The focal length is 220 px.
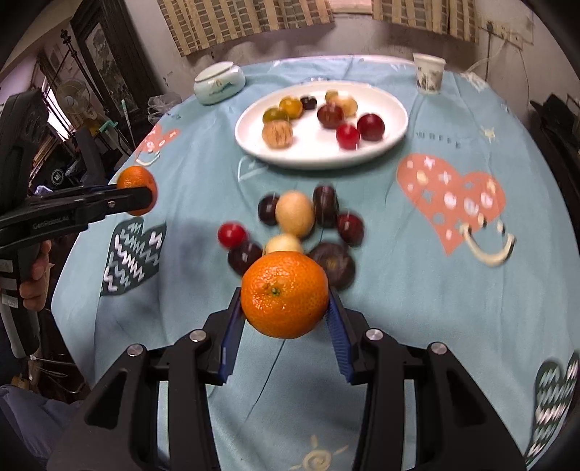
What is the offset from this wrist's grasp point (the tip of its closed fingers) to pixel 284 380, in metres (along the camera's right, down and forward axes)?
(-0.004, 0.081, 0.026)

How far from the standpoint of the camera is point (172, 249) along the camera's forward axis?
0.25m

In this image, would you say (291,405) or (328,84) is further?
(328,84)

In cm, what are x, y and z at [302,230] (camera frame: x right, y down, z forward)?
(1.4, -0.6, 20.0)

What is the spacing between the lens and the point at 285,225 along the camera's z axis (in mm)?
199

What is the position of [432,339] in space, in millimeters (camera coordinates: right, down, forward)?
(121, 85, 143)

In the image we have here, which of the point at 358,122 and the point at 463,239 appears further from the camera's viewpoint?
the point at 358,122

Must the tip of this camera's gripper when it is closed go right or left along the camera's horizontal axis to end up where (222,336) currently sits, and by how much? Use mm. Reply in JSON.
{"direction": "left", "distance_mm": 26}

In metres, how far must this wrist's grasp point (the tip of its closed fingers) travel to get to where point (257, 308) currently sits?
0.04

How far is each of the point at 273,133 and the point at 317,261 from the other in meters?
0.18

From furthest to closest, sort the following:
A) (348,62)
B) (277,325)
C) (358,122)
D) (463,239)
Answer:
(348,62)
(358,122)
(463,239)
(277,325)

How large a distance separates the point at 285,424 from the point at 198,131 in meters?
0.49

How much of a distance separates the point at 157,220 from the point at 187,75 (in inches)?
55.32

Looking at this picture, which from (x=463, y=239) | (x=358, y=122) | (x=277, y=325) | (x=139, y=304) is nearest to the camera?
(x=277, y=325)

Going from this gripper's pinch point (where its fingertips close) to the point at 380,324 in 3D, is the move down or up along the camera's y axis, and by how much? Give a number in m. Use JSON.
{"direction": "down", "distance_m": 0.036}

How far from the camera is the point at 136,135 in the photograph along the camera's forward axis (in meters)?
1.33

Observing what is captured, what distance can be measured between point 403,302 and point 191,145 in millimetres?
418

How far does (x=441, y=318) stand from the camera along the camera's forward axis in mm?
149

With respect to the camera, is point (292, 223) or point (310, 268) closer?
point (310, 268)

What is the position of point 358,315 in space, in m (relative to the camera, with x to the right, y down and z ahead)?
(0.032, 0.035, 0.092)

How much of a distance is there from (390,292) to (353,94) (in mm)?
337

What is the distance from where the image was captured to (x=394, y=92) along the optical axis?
0.33m

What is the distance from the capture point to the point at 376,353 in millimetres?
68

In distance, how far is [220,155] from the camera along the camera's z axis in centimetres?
32.4

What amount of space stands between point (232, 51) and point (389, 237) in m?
1.32

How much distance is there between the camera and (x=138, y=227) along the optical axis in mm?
290

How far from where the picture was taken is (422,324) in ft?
0.50
